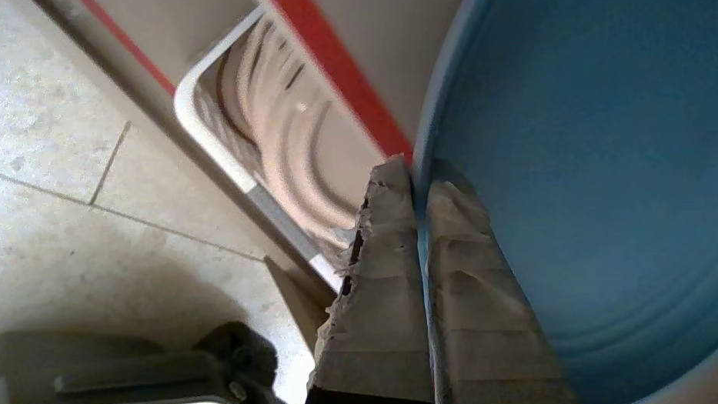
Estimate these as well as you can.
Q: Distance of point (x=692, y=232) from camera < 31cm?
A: Yes.
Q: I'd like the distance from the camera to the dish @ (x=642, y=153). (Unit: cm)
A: 19.6cm.
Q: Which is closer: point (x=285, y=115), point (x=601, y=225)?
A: Point (x=601, y=225).
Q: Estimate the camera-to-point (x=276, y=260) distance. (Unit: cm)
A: 57.7cm.
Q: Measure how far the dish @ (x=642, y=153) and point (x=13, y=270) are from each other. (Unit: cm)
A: 63.8cm.
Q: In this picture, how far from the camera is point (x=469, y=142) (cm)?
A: 16.3cm.
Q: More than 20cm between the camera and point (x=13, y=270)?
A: Yes.
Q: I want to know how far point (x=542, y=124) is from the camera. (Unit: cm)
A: 17.4cm.
